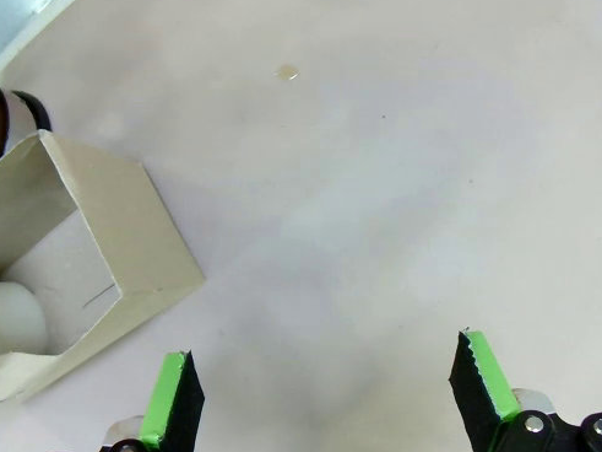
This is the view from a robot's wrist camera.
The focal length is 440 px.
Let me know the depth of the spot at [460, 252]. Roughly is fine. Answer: It's 9 in away.
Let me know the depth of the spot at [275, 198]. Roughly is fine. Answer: It's 10 in away.
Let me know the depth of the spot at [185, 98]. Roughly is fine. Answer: It's 10 in away.
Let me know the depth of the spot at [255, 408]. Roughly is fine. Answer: It's 9 in away.
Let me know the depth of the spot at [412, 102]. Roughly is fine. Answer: It's 10 in away.
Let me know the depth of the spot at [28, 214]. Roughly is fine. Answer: It's 9 in away.
